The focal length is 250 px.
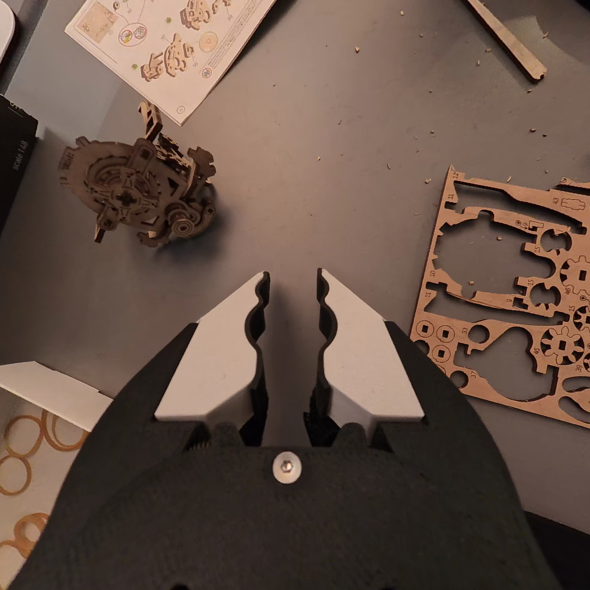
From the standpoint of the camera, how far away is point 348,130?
0.17 metres

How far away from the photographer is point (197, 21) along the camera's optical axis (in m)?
0.19

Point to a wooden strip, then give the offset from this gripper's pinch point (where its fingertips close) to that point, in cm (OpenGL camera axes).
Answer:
(504,38), offset (13.6, 15.2, -0.8)

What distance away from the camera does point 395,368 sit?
7.6 cm

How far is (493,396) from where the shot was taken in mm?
144

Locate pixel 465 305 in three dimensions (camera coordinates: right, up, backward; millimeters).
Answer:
(105, -7, -153)

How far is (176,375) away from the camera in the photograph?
0.07 m

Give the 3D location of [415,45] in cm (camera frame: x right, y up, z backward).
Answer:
(8.3, 17.2, -17.1)

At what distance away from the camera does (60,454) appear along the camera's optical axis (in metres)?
0.17

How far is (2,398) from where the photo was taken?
169 mm

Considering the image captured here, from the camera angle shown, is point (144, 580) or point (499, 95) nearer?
point (144, 580)

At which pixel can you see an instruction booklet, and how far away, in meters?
[169,48], 0.191 meters

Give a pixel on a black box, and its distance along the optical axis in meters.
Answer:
(13, 153), 0.186 meters

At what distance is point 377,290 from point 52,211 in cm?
25.0

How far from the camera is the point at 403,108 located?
0.552 ft

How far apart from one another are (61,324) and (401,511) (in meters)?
0.24

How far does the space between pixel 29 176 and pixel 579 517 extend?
430 millimetres

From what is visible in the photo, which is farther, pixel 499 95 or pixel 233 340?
pixel 499 95

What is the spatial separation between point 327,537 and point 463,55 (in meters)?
0.26

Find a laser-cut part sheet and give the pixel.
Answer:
[494, 303]

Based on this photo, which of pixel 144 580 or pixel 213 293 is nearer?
pixel 144 580

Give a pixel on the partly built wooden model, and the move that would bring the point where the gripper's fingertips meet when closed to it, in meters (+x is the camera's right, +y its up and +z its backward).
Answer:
(137, 191), offset (-0.079, 0.038, 0.028)
